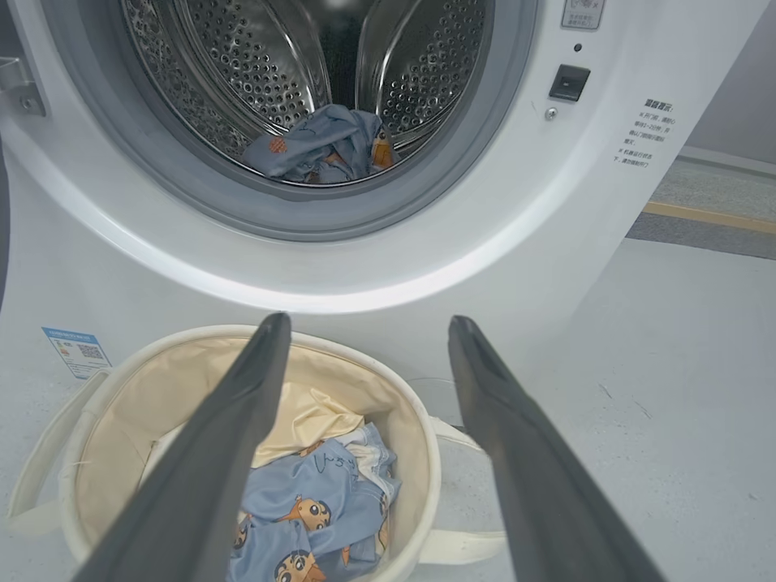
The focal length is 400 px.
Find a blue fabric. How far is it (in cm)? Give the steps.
Location: (339, 131)
Opposite edges: (262, 173), (381, 127)
Size in the image = sqrt((381 - 262)^2 + (173 - 127)^2) = 128 px
Real size ≈ 13.5 cm
Depth = focal length * real size / size in the image = 400 * 13.5 / 128 = 42.2 cm
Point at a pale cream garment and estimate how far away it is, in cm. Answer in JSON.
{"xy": [174, 380], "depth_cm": 39.4}
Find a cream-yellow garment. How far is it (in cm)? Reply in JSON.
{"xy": [314, 419], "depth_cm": 40.5}
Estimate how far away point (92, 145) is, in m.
0.310
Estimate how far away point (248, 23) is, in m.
0.559
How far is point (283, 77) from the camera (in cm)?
59.6
